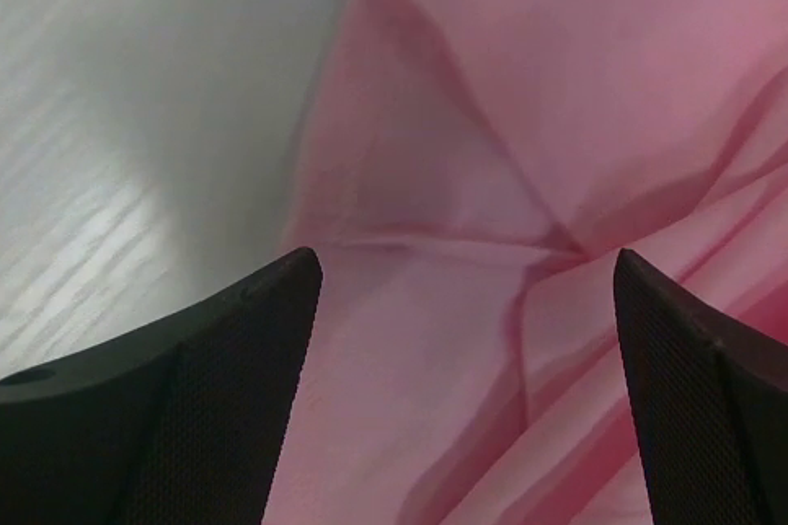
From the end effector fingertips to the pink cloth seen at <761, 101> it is 0.120 meters.
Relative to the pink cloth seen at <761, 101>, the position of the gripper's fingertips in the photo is lower.
